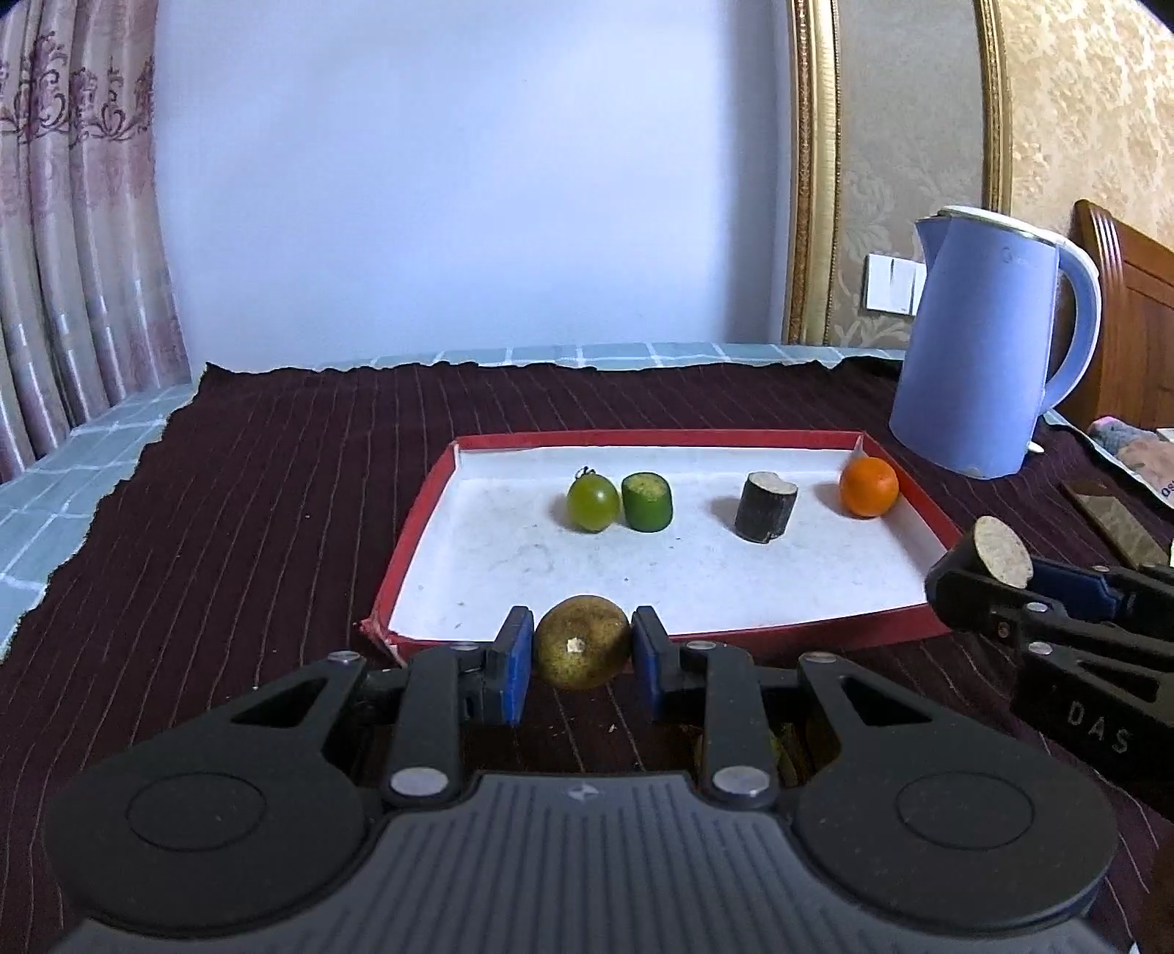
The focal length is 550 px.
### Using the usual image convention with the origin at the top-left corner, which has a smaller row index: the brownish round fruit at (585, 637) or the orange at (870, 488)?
the orange

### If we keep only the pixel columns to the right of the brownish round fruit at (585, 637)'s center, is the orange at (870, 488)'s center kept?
yes

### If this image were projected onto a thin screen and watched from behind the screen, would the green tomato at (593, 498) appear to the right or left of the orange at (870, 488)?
right

